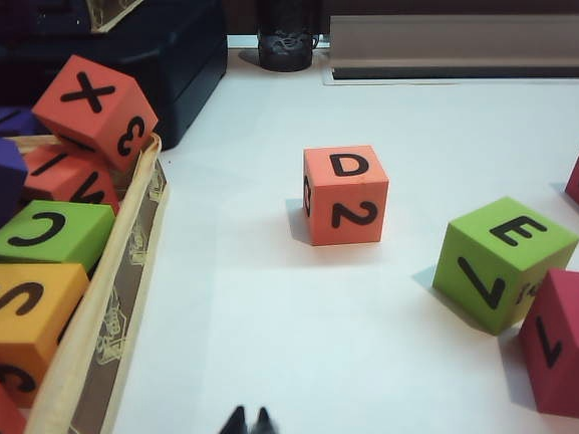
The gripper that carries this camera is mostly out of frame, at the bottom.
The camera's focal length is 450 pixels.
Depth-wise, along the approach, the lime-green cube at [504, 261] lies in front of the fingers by 13.8 cm.
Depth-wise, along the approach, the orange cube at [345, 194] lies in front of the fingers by 21.2 cm.
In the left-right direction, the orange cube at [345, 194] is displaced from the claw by 4.1 cm right.
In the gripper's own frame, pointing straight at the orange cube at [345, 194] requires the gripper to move down.
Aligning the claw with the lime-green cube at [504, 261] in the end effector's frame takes 11.6 cm right and 4.4 cm down.
